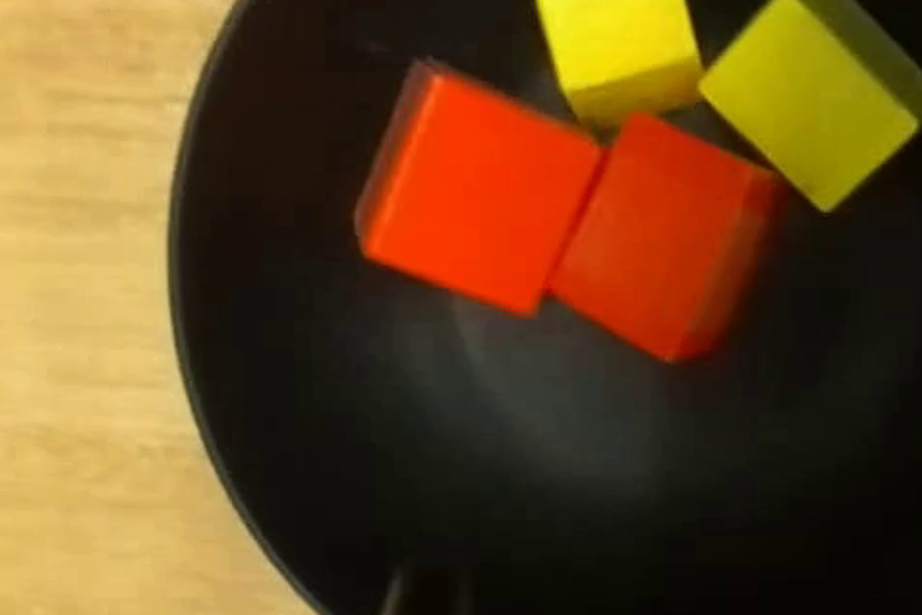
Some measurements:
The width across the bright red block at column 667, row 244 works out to 37 mm.
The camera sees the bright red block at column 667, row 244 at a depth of 276 mm.
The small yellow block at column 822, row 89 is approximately 37 mm in width.
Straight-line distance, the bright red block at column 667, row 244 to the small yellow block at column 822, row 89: 41 mm.
